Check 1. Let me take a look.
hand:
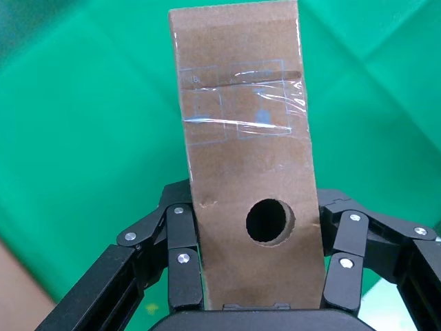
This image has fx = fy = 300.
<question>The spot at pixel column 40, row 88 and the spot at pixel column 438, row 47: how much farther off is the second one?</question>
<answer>8.2 centimeters</answer>
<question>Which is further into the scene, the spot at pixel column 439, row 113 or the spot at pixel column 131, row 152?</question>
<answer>the spot at pixel column 439, row 113</answer>
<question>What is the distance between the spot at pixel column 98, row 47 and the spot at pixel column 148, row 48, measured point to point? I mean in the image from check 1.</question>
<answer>6.8 centimeters</answer>
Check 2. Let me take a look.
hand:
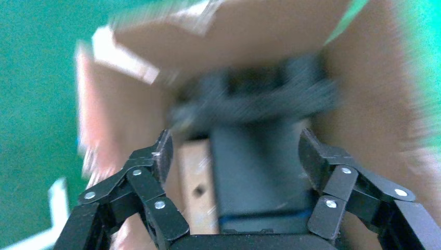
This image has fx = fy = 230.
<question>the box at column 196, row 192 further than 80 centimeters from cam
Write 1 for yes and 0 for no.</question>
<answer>0</answer>
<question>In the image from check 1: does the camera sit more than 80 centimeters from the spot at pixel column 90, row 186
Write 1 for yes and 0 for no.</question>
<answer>0</answer>
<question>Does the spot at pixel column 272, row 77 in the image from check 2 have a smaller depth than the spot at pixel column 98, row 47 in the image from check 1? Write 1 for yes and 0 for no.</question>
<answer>1</answer>
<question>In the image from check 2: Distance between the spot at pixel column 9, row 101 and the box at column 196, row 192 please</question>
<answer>40.5 centimeters</answer>
